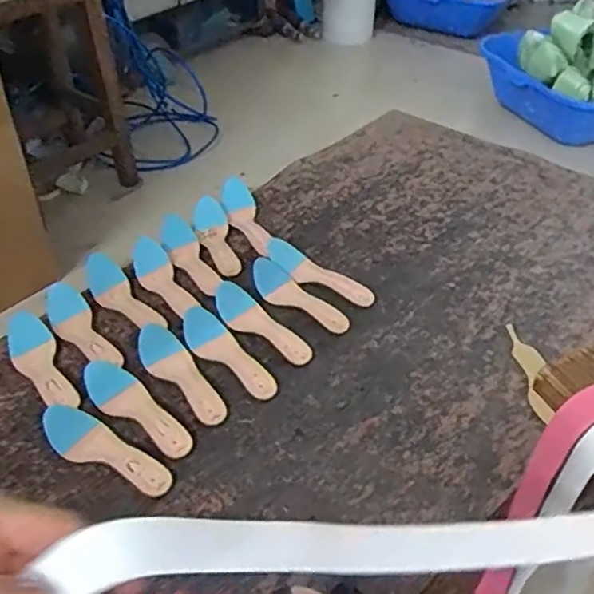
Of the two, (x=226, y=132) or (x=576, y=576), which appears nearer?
(x=576, y=576)

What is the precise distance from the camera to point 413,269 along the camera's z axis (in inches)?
53.76

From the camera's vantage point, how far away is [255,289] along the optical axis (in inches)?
49.80

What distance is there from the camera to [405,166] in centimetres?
172.4

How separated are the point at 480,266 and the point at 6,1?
3.545 feet

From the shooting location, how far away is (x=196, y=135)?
1829mm

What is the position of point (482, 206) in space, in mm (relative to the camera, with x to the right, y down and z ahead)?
(454, -222, 1552)

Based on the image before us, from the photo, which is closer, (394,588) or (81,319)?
(394,588)

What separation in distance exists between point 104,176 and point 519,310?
3.381 feet

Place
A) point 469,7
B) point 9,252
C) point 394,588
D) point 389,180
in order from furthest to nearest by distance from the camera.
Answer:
point 469,7 > point 389,180 > point 9,252 > point 394,588

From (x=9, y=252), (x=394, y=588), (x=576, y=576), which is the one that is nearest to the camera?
(x=576, y=576)

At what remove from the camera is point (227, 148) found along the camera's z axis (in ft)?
5.69

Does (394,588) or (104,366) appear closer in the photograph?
(394,588)

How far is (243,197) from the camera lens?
149.2 cm

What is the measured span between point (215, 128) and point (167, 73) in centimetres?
21.7

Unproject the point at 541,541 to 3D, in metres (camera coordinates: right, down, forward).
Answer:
(0.136, 0.136, 0.352)

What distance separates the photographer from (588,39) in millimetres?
1647

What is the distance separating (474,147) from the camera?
1.82 metres

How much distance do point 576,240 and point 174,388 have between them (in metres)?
0.96

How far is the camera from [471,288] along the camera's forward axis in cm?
130.9

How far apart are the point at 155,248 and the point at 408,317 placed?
542 mm

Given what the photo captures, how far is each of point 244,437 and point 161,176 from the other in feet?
2.82

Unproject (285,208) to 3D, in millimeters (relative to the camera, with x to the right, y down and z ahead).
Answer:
(-28, -212, 1527)
